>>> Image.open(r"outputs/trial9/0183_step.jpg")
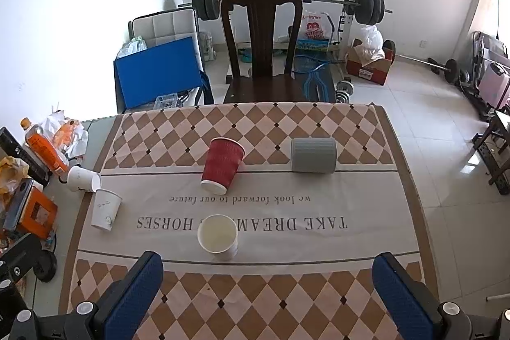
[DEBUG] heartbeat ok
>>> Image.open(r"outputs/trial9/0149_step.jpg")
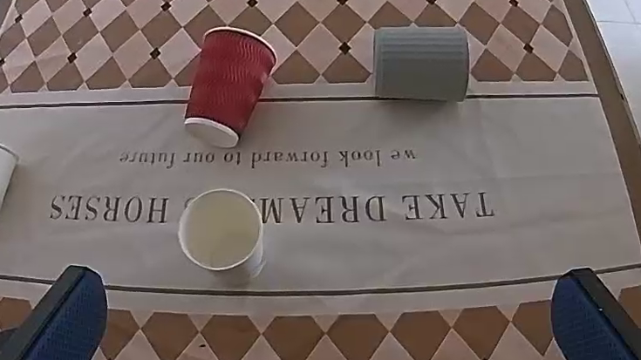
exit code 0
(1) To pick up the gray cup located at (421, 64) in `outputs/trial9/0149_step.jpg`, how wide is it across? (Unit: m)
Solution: 0.102 m.
